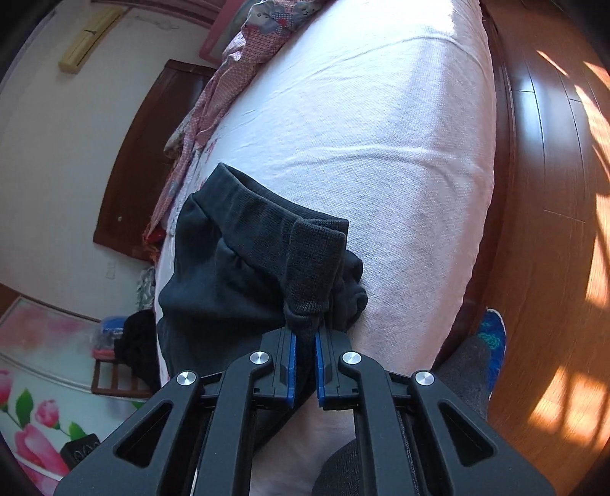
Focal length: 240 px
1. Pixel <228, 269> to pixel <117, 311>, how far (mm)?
about 2393mm
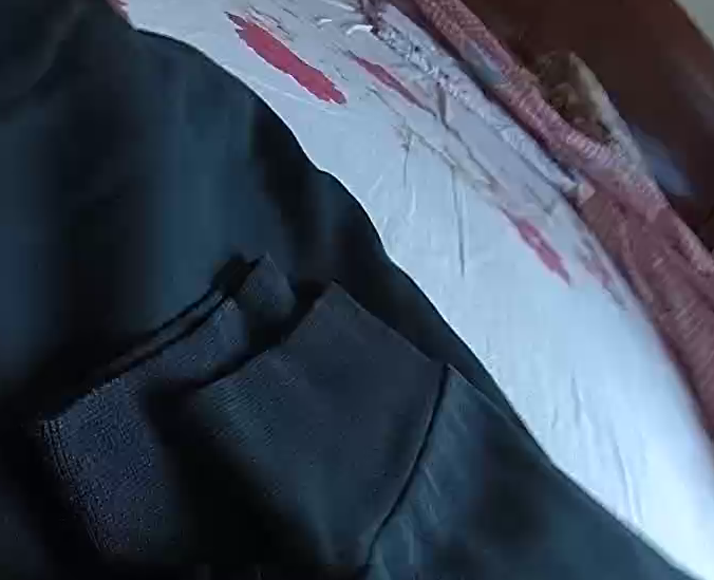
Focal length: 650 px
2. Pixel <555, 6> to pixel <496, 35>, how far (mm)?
about 212mm
